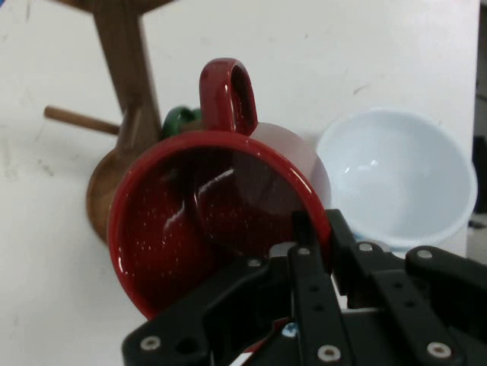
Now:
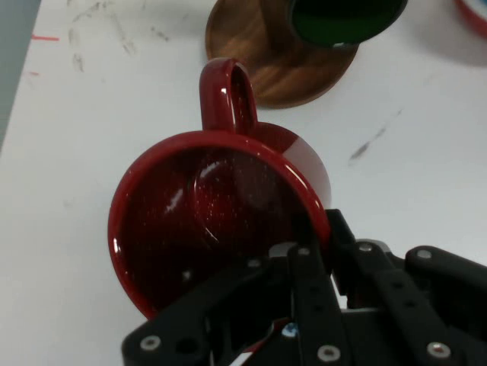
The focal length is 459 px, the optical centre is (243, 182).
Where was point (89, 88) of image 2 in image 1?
out of view
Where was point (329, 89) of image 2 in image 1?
hidden
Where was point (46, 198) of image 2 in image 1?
out of view
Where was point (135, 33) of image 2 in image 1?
[21, 162]
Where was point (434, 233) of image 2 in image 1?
out of view
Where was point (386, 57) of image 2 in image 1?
hidden
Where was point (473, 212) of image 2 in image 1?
out of view
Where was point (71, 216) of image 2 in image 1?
out of view
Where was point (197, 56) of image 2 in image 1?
[76, 198]
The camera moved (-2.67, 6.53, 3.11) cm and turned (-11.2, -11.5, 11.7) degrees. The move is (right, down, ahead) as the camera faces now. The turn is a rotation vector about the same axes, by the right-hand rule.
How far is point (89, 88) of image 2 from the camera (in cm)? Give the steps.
In image 1: out of view, so can't triangulate
Estimated depth ≈ 43.4 cm
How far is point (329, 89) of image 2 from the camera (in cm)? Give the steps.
In image 1: hidden, so can't triangulate
Estimated depth ≈ 39.8 cm
